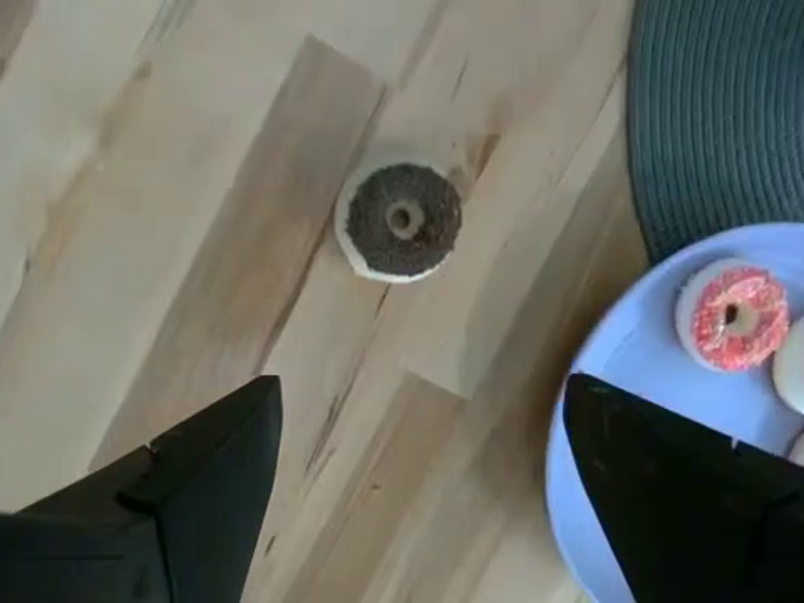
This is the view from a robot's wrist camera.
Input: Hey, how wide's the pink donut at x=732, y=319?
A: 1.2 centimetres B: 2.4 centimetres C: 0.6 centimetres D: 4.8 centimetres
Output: D
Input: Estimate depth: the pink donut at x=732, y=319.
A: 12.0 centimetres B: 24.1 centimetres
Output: B
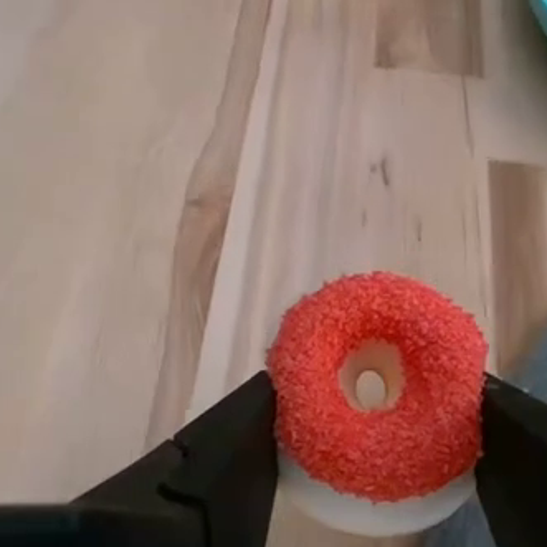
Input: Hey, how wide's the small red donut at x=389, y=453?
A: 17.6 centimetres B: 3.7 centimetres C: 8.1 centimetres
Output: B
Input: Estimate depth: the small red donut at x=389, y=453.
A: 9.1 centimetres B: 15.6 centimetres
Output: A
